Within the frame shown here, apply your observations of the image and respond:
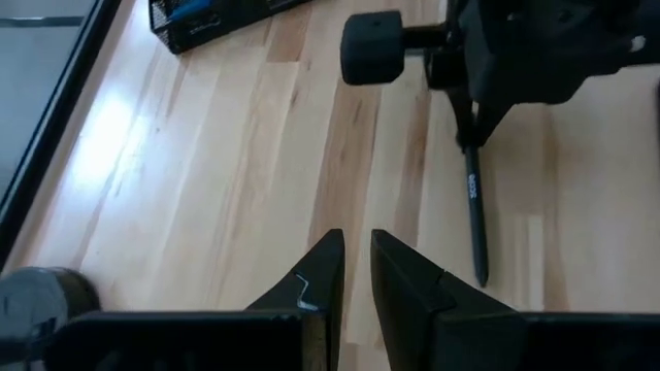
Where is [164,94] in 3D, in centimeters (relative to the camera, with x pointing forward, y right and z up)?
(36.8, -18.6, 10.4)

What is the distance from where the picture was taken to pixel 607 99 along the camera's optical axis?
0.847ft

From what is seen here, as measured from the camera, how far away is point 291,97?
0.33m

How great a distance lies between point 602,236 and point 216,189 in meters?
0.31

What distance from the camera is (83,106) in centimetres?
39.0

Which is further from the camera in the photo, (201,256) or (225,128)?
(225,128)

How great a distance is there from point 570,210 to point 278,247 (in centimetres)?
22.4

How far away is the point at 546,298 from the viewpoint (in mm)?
226

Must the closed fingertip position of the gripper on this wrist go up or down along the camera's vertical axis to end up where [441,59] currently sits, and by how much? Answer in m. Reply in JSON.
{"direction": "up", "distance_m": 0.100}

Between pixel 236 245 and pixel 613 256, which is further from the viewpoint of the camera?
pixel 236 245

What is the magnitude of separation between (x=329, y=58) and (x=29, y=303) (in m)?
0.35

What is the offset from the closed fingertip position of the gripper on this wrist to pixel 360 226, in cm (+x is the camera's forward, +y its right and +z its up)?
(16.1, 1.3, -1.2)

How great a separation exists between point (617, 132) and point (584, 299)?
12.9 cm

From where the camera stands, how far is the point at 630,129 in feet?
0.81

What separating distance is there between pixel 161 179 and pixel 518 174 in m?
0.32

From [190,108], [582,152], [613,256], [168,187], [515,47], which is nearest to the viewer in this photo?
[515,47]

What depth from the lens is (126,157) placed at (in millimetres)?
350

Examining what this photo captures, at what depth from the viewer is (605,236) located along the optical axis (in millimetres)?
229

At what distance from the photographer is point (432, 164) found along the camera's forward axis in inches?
10.79

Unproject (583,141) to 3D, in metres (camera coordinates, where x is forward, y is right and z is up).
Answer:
(0.252, 0.192, 0.036)

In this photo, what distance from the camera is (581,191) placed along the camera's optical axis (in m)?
0.24

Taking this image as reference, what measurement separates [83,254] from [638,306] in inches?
17.85

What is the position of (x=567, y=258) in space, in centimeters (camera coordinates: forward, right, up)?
(23.0, 16.4, -4.9)

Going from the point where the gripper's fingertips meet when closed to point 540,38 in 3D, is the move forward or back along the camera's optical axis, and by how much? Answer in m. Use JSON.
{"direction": "forward", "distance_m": 0.039}

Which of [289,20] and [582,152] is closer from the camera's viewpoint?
[582,152]

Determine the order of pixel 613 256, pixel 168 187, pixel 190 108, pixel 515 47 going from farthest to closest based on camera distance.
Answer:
1. pixel 190 108
2. pixel 168 187
3. pixel 613 256
4. pixel 515 47

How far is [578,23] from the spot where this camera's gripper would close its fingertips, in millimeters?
140
